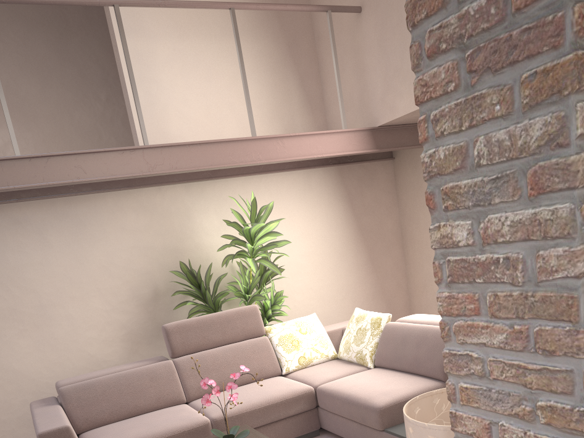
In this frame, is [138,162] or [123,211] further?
[123,211]

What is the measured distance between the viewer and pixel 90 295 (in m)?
4.77

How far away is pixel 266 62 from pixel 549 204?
5.06 m

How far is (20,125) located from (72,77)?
0.77 m

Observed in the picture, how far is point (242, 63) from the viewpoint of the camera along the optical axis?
4.85m

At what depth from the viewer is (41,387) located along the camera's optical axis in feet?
14.8

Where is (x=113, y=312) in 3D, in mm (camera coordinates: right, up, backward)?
(-1546, -794, -4839)

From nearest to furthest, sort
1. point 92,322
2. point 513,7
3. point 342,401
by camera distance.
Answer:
1. point 513,7
2. point 342,401
3. point 92,322

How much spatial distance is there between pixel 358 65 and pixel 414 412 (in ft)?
13.9

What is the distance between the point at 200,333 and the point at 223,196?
5.23ft

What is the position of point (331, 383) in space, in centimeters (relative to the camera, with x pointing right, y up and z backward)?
(27, -112, -376)

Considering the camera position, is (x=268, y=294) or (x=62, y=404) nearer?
(x=62, y=404)

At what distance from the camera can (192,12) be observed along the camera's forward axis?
5575mm

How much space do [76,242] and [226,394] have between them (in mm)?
1887

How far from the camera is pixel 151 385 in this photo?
3.86 metres

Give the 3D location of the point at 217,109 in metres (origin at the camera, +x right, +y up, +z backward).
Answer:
(-0.68, 0.95, -5.58)

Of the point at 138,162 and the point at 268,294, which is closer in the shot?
the point at 138,162

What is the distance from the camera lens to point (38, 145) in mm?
6475

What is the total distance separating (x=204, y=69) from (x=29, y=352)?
2.91 m

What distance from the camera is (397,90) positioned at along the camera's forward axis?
5.07 metres

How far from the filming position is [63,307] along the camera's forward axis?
4.67 m

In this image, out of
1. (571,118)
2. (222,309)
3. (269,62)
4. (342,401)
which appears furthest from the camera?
(269,62)

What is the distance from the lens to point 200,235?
17.3ft
